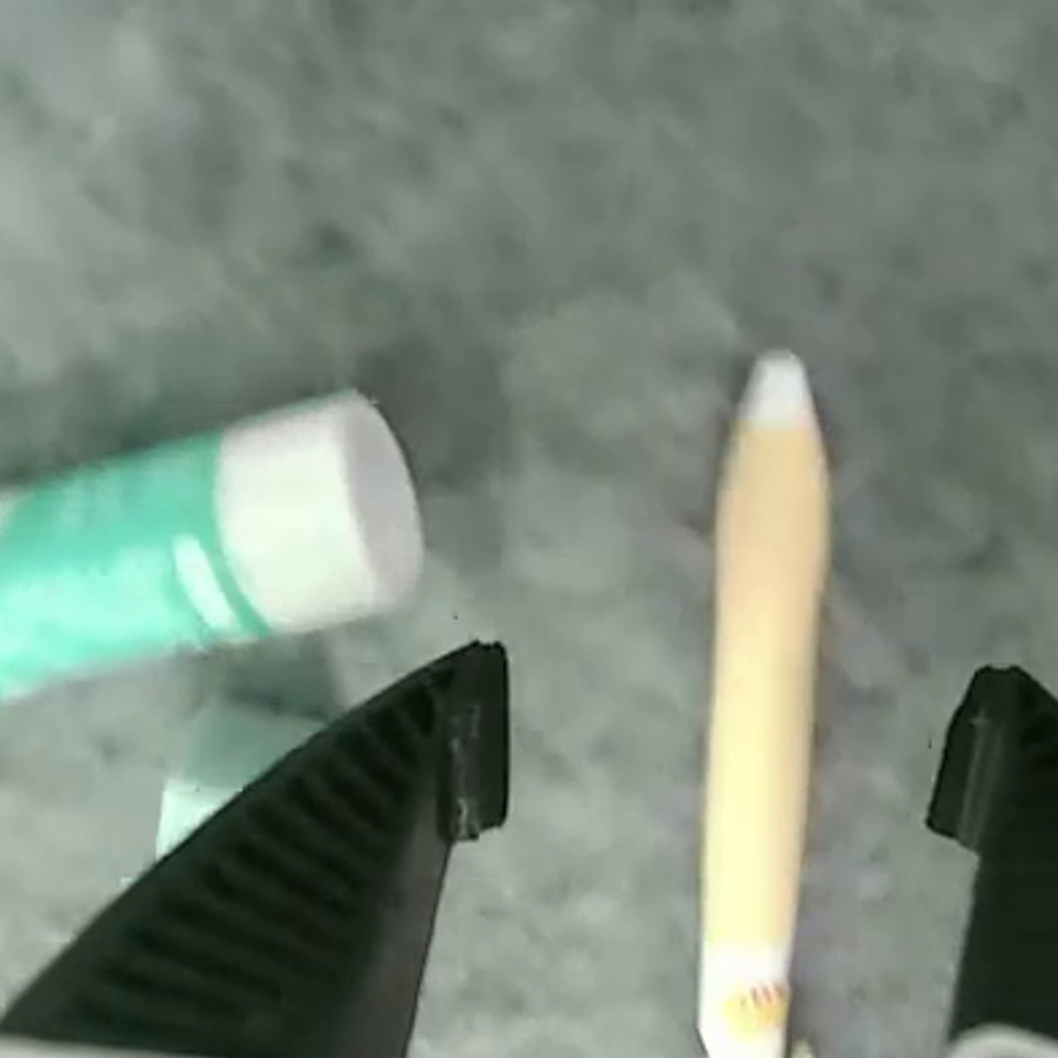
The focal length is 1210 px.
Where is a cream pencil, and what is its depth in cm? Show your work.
Pixel: (768, 625)
Edge pixels: (706, 742), (811, 745)
Size in pixels = sqrt((811 - 706)^2 + (745 - 742)^2) = 105 px
Actual size: about 1.2 cm
Depth = focal length * actual size / size in pixels = 1210 * 1.2 / 105 = 13.8 cm
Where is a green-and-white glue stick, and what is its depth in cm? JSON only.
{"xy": [52, 574], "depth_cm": 12.3}
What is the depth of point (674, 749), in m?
0.141
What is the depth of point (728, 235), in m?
0.119
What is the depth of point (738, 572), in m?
0.131
